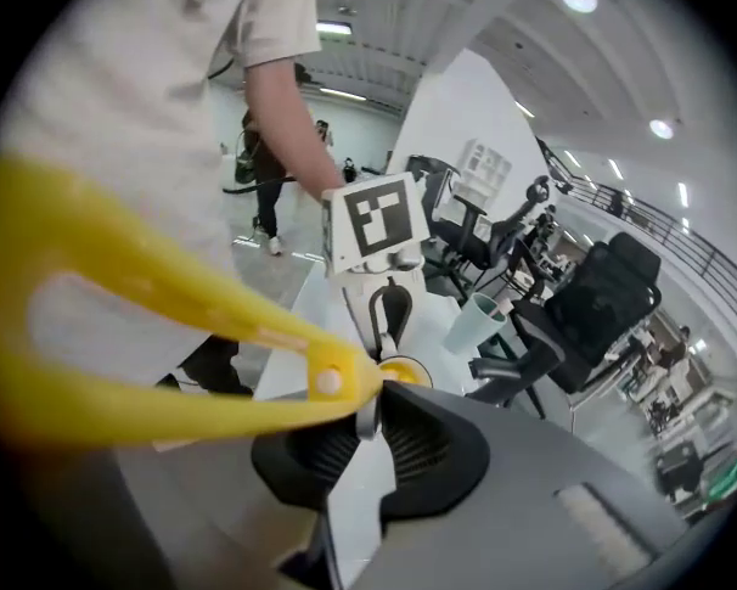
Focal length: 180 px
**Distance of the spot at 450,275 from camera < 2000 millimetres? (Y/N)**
Y

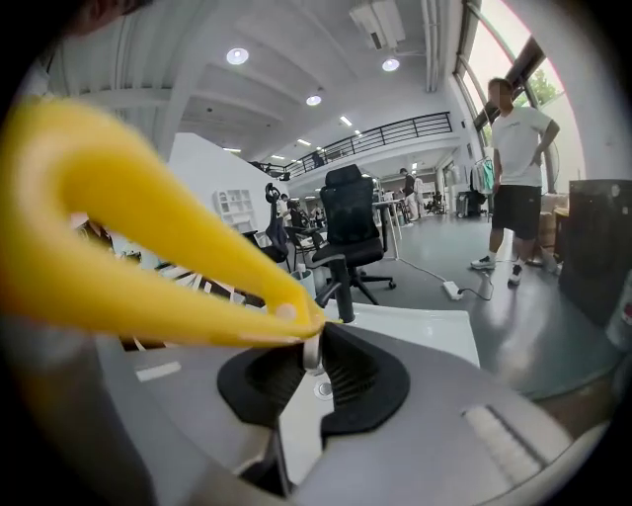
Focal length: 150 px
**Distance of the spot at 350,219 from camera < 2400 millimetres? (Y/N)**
Y

